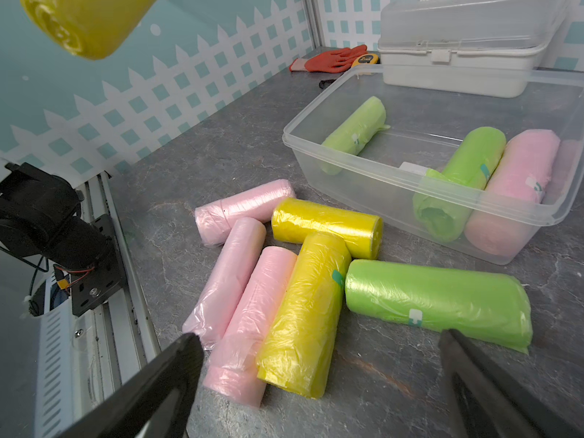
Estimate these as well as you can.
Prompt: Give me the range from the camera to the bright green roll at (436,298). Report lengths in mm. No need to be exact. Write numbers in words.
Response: Two hundred five millimetres.

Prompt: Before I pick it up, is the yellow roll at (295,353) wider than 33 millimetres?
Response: Yes.

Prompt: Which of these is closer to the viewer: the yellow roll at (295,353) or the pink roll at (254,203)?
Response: The yellow roll.

